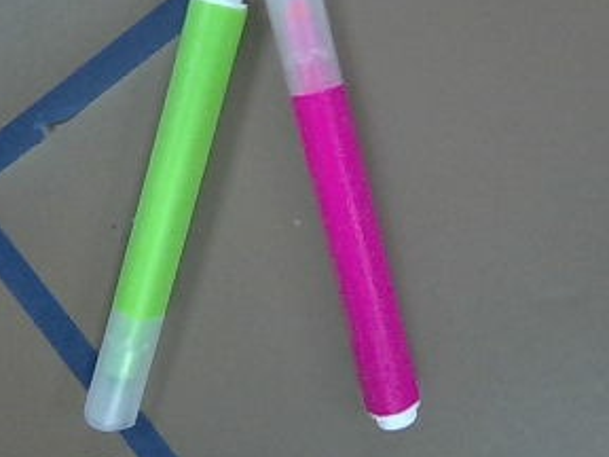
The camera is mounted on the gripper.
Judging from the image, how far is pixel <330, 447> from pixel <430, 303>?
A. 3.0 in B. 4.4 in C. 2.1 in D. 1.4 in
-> C
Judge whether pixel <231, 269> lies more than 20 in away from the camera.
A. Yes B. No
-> B
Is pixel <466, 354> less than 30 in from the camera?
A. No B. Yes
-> B
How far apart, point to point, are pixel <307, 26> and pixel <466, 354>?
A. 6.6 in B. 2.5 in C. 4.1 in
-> C
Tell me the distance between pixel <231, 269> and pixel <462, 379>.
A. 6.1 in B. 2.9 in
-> B
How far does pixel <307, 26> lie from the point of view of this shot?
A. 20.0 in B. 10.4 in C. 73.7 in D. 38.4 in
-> B
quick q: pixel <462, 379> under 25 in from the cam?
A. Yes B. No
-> A
